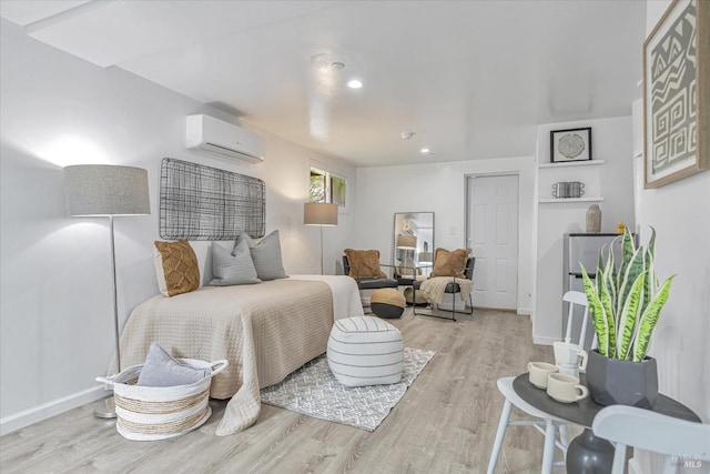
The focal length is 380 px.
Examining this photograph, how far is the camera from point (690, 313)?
48.8 inches

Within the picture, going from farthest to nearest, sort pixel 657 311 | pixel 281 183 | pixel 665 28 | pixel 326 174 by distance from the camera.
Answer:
1. pixel 326 174
2. pixel 281 183
3. pixel 665 28
4. pixel 657 311

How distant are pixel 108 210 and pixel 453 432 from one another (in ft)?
7.65

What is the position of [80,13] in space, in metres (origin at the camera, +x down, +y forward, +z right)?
(-1.16, 1.96, -1.43)

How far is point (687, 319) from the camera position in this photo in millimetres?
1259

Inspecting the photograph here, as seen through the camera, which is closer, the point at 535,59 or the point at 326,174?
the point at 535,59

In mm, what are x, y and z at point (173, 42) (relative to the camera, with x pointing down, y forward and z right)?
(-1117, 2170, -1043)

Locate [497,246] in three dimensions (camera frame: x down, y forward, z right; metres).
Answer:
(0.15, 5.64, 2.13)

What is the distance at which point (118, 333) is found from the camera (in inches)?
95.2

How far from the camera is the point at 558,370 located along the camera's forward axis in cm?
128

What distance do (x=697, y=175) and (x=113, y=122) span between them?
3161mm

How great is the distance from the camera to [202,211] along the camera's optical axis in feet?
11.0

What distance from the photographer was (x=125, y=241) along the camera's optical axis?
2.69 meters

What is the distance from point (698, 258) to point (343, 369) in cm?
210

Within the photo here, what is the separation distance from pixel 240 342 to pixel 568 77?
117 inches

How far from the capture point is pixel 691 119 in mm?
1162

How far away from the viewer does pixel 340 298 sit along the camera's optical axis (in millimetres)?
3594

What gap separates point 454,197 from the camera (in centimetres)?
579

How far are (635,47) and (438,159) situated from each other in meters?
3.38

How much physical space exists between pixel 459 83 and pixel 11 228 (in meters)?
3.04

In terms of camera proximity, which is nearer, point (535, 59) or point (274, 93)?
point (535, 59)

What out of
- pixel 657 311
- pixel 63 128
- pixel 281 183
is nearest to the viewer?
pixel 657 311

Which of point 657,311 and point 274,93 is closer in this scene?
point 657,311
